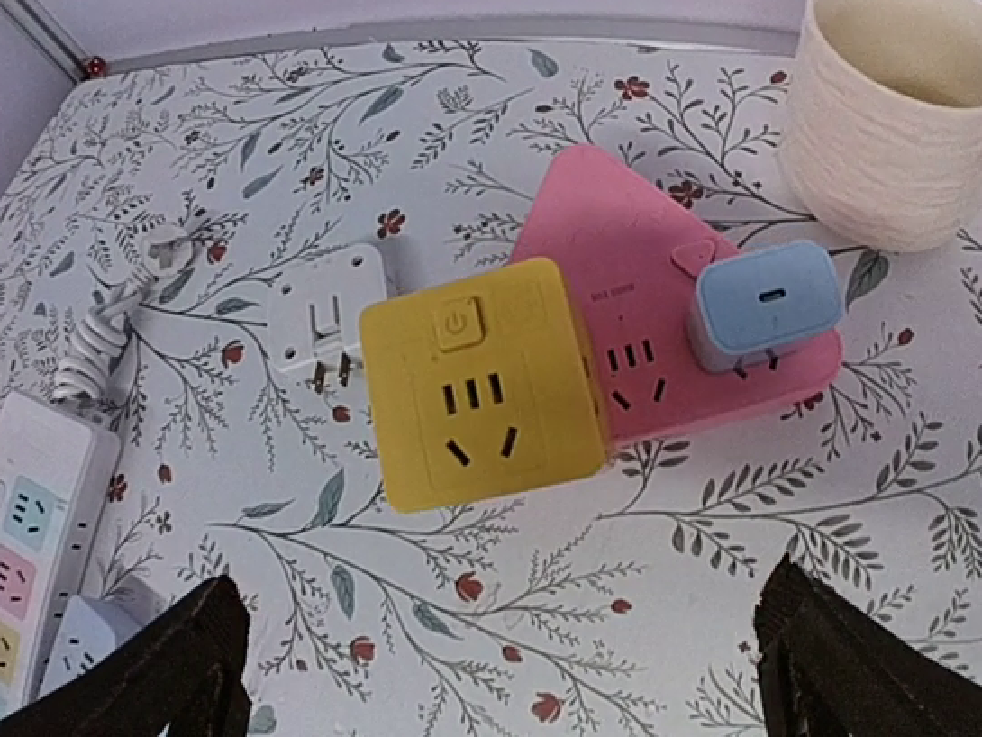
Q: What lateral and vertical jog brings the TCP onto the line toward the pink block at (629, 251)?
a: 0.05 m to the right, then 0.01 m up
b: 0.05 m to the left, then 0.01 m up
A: a
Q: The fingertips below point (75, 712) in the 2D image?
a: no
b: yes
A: a
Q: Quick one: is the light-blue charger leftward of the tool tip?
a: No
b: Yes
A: a
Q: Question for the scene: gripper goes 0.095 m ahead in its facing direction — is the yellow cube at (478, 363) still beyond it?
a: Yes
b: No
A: b
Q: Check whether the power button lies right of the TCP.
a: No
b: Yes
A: a
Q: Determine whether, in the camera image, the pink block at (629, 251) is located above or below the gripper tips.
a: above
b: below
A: a
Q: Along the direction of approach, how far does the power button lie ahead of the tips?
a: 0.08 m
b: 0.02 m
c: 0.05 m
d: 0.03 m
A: a
